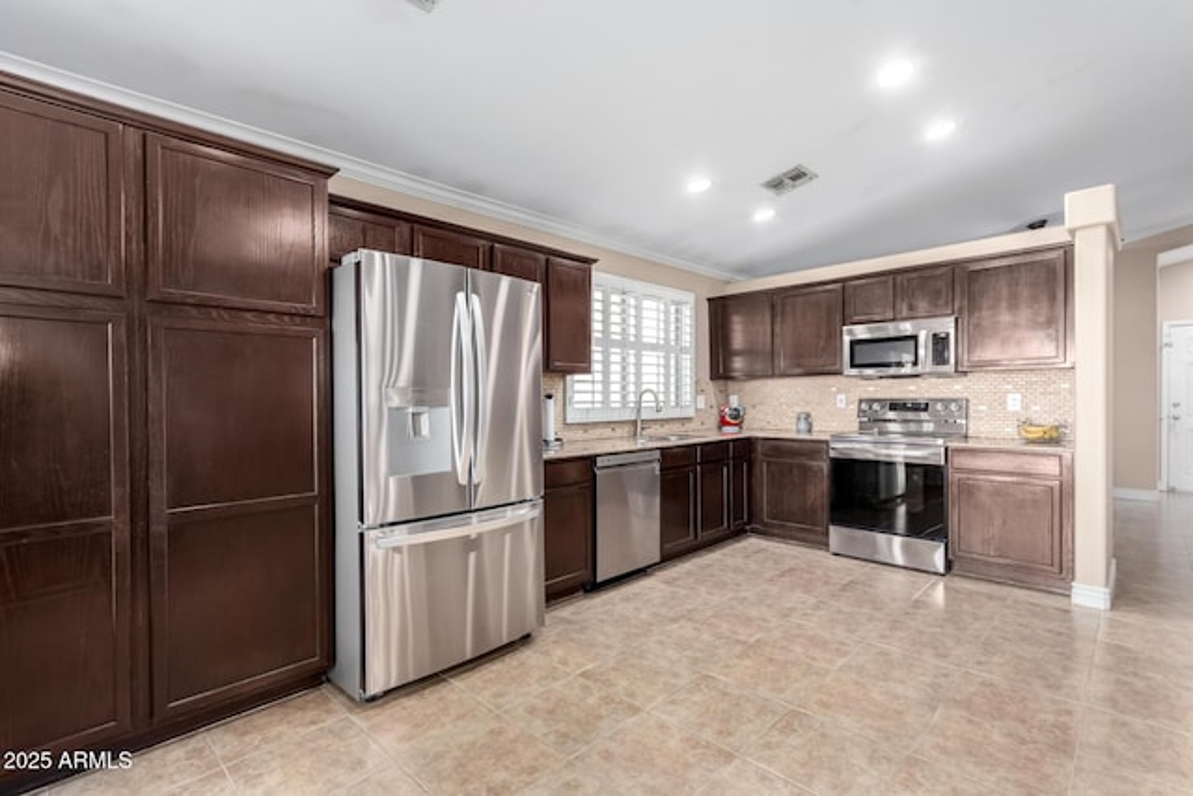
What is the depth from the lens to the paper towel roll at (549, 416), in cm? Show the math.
Edges: (548, 392), (549, 445)
True size across the line of sight ~ 39.6 cm
Size in the image = sqrt((549 - 548)**2 + (445 - 392)**2) = 53 px
Focal length ~ 560 px
Depth = focal length * true size / size in the image = 560 * 39.6 / 53 = 418.4 cm
